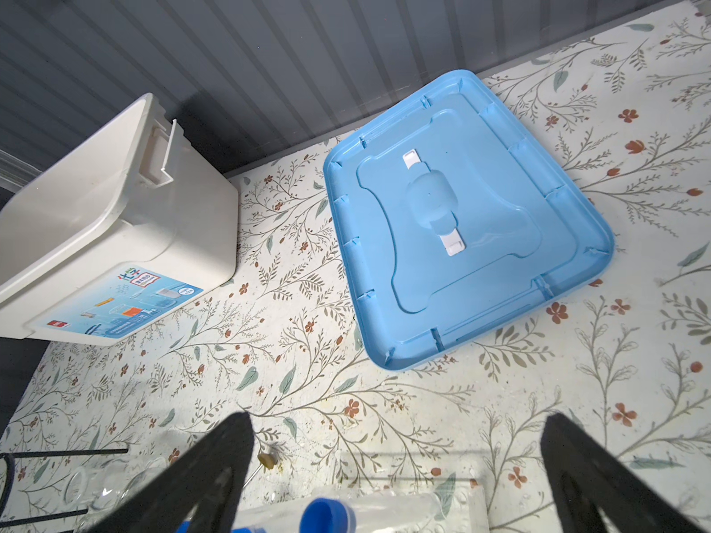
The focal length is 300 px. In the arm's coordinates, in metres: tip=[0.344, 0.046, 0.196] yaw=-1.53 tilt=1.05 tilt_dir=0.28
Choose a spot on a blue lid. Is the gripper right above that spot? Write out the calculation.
Blue lid: at (471, 232)
Going straight down, the gripper lands at: (480, 440)
Offset right in the image ≈ 0.017 m, after correcting for the viewing angle (in raw pixels, the point is left of the landing spot)
Offset up in the image ≈ 0.179 m
Image right, in the arm's axes = (cos(yaw), sin(yaw)) = (cos(-1.53), sin(-1.53)) = (0.041, -0.999)
Image up, in the arm's axes = (-sin(yaw), cos(yaw)) = (0.999, 0.041)
Move = offset right * image right + offset up * image up = 0.017 * (0.041, -0.999) + 0.179 * (0.999, 0.041) = (0.180, -0.010) m
New position = tip + move = (0.344, 0.046) + (0.180, -0.010) = (0.524, 0.036) m
Distance to move = sqrt(0.180^2 + (-0.010)^2) = 0.180 m
Lined up (within 0.02 m)? 0.180 >= 0.02, so no
